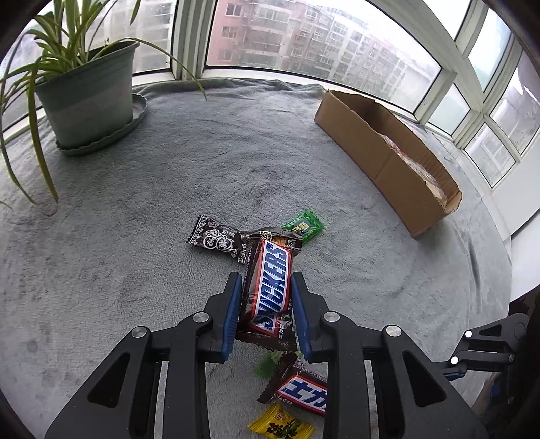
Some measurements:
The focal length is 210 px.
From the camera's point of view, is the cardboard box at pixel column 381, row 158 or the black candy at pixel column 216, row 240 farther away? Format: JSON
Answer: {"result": "cardboard box"}
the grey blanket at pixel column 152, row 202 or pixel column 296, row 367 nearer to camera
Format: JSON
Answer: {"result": "pixel column 296, row 367"}
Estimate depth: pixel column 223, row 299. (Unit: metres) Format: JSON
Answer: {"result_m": 0.09}
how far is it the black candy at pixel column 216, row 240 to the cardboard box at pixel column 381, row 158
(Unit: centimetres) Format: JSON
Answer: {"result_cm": 23}
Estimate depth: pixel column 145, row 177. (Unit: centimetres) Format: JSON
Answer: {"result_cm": 18}
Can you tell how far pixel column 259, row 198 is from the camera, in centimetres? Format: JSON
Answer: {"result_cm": 20}
